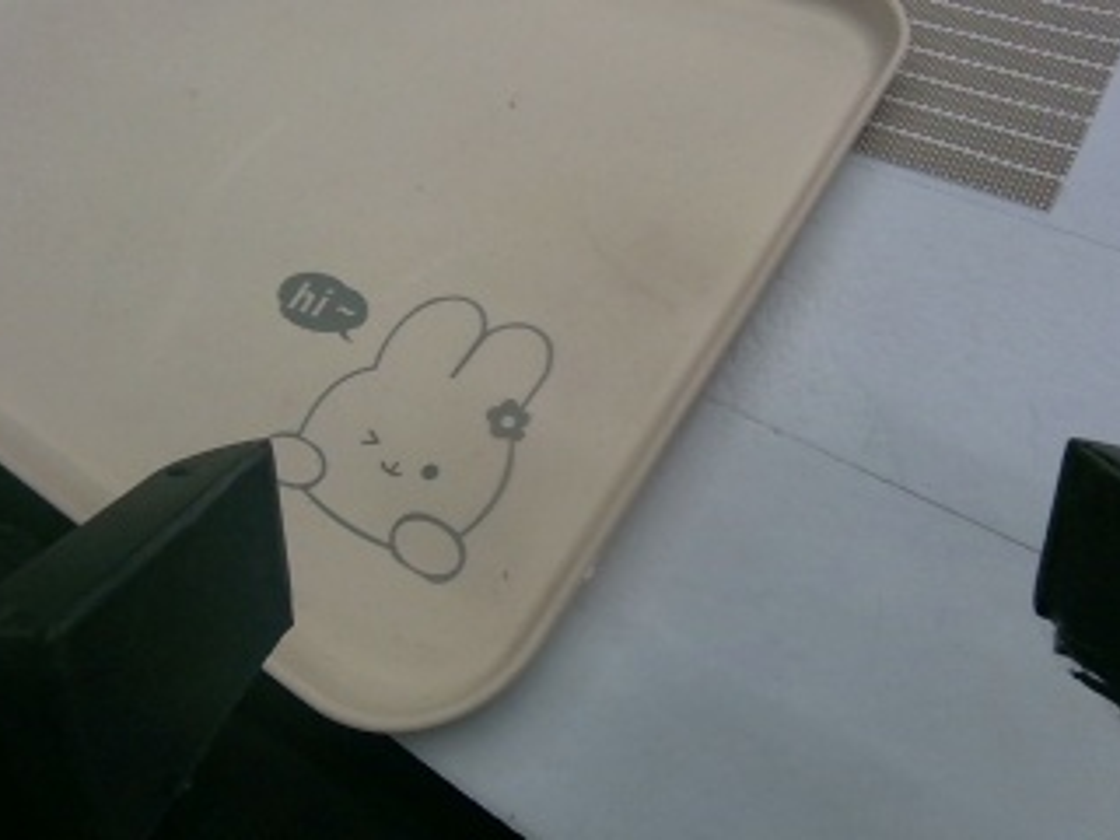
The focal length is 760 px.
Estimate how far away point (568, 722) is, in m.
0.163
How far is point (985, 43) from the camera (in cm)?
24.4
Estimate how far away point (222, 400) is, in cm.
21.3
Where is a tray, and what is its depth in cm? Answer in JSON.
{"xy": [383, 236], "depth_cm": 23.4}
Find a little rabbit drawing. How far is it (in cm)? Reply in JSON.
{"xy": [397, 453], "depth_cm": 19.8}
